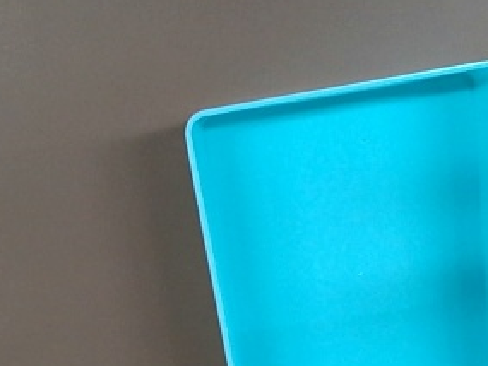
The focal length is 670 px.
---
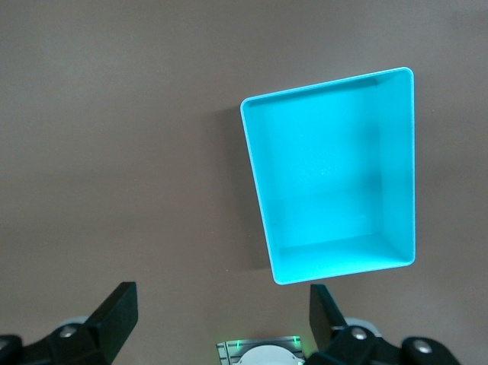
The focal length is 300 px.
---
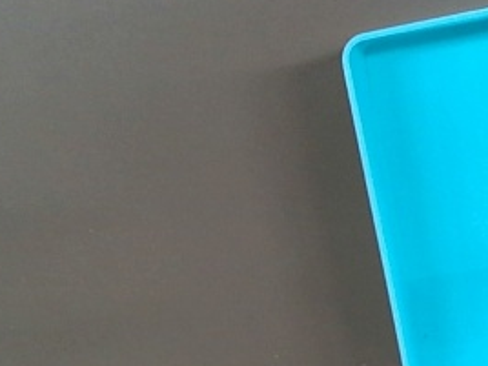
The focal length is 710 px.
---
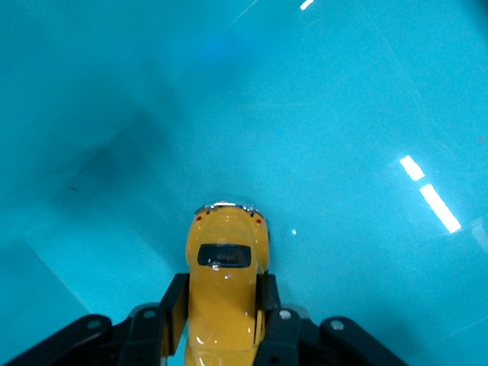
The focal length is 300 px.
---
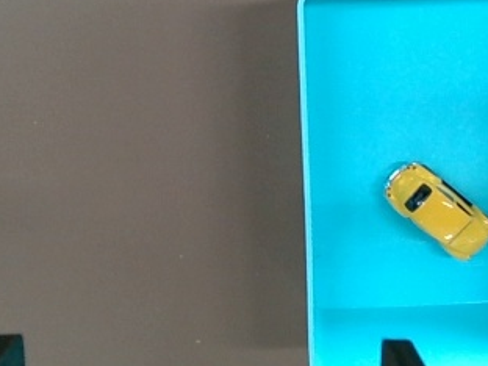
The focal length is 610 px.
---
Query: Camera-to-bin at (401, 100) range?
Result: 52.4 centimeters.
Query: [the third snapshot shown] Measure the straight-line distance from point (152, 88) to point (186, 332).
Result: 20.1 centimeters.
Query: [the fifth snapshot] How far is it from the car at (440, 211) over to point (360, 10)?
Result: 18.4 centimeters.
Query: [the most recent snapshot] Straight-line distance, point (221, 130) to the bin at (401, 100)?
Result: 16.0 centimeters.
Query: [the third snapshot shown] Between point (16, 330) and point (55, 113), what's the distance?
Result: 19.1 centimeters.
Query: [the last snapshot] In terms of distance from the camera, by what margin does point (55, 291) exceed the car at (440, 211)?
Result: 8.1 centimeters.
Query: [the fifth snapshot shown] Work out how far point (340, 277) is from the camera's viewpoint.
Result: 58.3 centimeters.
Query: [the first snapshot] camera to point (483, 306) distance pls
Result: 57.6 centimeters.
